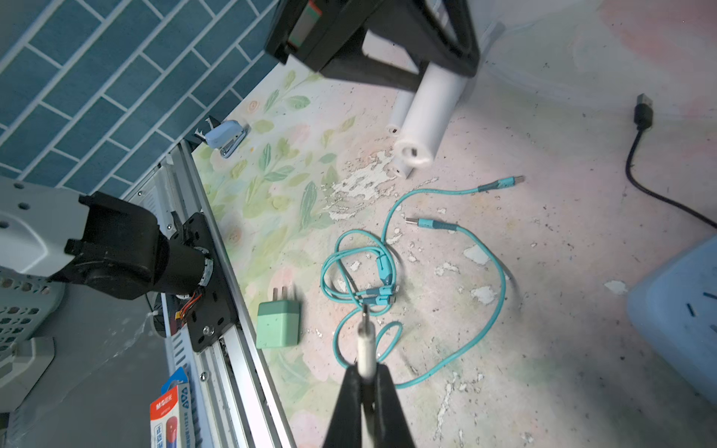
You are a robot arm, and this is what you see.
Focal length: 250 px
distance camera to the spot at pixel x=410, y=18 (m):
0.117
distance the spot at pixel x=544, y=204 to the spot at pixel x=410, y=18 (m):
0.198
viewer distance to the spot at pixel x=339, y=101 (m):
0.383
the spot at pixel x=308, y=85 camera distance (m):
0.426
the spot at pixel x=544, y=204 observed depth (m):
0.232
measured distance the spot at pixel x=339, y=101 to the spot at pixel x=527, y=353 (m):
0.370
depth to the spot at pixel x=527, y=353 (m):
0.203
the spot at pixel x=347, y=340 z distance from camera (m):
0.262
